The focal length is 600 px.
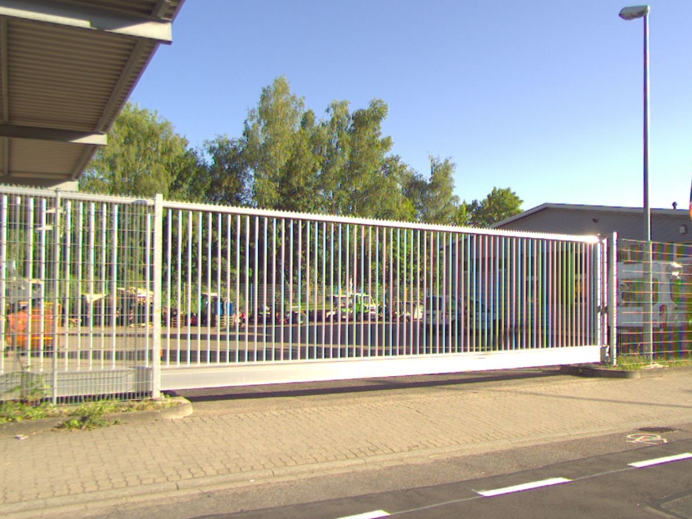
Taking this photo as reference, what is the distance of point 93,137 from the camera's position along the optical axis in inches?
623

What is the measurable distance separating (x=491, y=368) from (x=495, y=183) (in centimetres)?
6417

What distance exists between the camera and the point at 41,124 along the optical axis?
50.3 ft

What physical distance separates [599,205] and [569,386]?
1880 centimetres

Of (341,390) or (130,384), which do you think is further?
(341,390)

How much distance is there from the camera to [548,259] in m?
11.4

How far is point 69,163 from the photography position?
70.4 ft

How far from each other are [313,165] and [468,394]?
46.2 m

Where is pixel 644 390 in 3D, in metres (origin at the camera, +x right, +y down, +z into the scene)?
(4.87, 2.04, 9.66)

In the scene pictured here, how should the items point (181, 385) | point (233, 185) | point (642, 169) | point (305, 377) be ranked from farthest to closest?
point (233, 185)
point (642, 169)
point (305, 377)
point (181, 385)

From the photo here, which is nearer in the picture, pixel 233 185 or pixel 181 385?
pixel 181 385

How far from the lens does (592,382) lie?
392 inches

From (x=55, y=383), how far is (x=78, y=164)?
16538 mm

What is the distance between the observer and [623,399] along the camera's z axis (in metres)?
8.91

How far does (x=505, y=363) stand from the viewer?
496 inches

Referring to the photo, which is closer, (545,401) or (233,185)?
(545,401)

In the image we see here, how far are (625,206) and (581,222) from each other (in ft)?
7.35

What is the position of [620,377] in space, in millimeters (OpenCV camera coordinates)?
(4862, 2005, 10480)

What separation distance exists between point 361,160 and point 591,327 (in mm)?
46486

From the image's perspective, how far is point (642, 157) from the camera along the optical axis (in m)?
13.2

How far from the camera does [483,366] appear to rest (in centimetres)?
1218

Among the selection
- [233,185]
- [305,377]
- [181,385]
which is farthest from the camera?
[233,185]

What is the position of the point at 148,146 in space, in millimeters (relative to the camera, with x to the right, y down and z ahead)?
(-15008, -8269, 46234)
